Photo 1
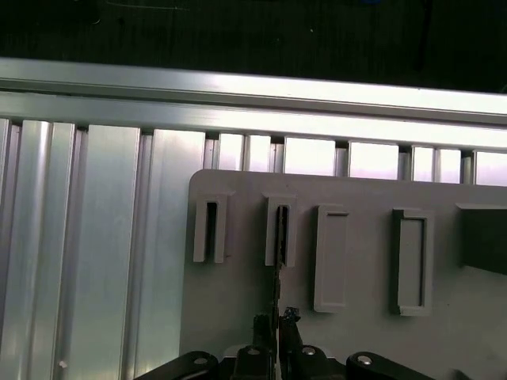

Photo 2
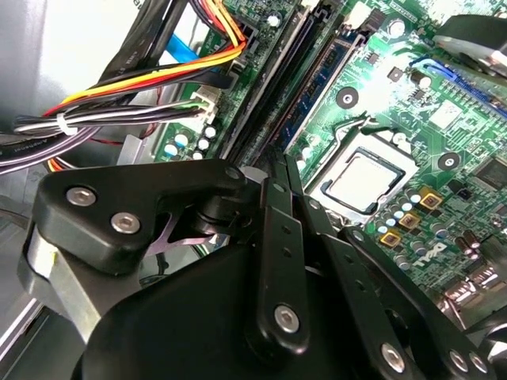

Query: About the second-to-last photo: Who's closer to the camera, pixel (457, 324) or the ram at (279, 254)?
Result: Of pixel (457, 324) and the ram at (279, 254), the shallower in depth is the ram at (279, 254).
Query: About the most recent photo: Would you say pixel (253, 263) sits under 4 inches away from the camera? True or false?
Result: True.
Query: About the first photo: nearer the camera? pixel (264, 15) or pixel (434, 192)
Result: The nearer to the camera, of pixel (264, 15) and pixel (434, 192), is pixel (434, 192).
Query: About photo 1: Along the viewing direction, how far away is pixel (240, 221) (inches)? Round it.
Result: Relative to the camera, pixel (240, 221) sits at a depth of 7 inches.
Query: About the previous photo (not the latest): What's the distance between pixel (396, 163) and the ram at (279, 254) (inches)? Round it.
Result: From pixel (396, 163) to the ram at (279, 254) it is 4 inches.
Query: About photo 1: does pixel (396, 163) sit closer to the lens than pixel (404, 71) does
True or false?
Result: True.
